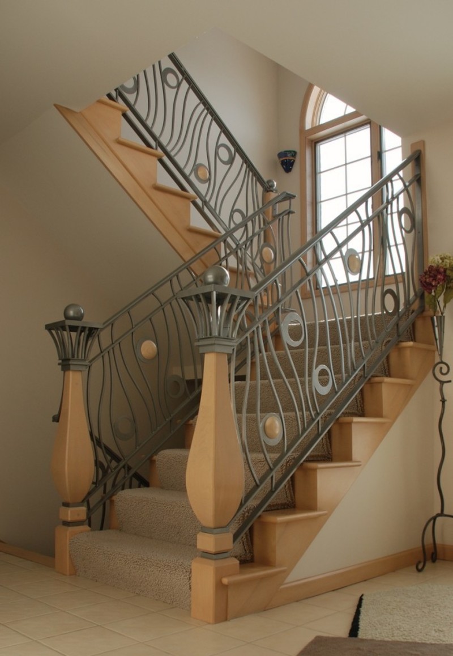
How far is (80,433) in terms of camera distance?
133 inches

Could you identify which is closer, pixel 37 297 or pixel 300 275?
pixel 37 297

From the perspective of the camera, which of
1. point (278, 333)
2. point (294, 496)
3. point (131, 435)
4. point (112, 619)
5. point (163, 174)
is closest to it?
point (112, 619)

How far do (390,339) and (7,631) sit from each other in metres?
2.46

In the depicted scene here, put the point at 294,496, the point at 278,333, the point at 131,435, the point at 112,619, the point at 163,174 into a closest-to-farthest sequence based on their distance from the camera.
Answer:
the point at 112,619, the point at 294,496, the point at 131,435, the point at 278,333, the point at 163,174

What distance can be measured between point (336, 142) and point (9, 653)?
5.85 meters

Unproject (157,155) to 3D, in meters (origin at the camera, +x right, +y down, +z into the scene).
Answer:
(-0.47, -1.16, 4.41)

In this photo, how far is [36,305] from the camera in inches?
195

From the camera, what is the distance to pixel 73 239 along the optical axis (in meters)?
4.93

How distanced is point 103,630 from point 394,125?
10.8ft

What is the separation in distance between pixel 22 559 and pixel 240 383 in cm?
162

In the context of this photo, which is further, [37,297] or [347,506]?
[37,297]

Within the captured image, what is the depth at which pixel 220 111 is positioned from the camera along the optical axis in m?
6.78

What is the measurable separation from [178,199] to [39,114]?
1.04m

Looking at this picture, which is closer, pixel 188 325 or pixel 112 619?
pixel 112 619

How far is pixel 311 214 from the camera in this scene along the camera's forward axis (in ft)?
22.5

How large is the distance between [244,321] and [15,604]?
252 centimetres

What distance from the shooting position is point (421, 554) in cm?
365

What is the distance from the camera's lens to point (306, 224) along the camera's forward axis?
6793 mm

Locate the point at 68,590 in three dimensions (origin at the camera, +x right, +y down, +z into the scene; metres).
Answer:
(-0.73, 1.20, 2.99)

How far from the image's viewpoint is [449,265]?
365 centimetres

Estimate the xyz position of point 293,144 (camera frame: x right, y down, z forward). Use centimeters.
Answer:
(73, -202, 717)

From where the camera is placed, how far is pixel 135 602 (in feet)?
9.14
